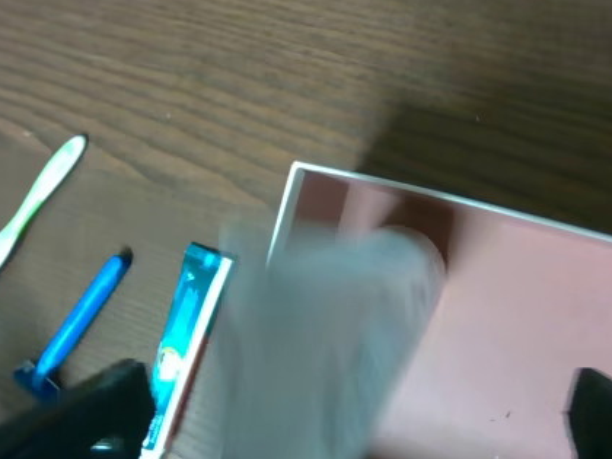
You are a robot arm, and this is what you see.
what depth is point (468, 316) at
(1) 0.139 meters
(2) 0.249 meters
(2)
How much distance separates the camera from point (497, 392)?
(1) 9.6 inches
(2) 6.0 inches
(1)
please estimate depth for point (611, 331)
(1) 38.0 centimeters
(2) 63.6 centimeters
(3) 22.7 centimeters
(3)
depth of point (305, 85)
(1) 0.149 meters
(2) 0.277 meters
(2)
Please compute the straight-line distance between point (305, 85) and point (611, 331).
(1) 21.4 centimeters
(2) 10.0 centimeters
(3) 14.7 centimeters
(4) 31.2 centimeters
(1)
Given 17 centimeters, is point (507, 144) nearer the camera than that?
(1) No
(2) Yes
(1)
